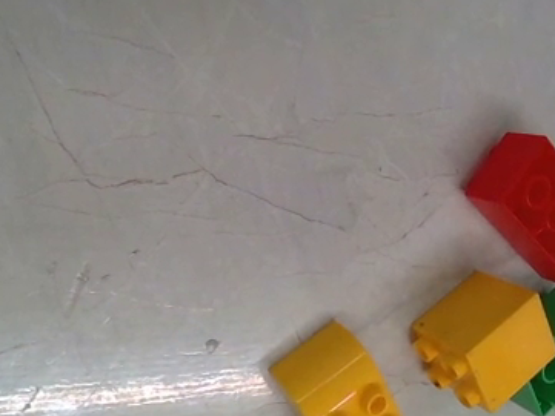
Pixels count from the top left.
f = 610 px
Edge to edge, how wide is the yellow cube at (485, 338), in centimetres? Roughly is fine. 5 cm.
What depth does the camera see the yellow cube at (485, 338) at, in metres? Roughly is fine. 0.22 m.
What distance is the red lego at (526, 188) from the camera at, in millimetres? 225 mm.
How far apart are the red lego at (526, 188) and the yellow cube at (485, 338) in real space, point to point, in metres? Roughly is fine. 0.06 m.
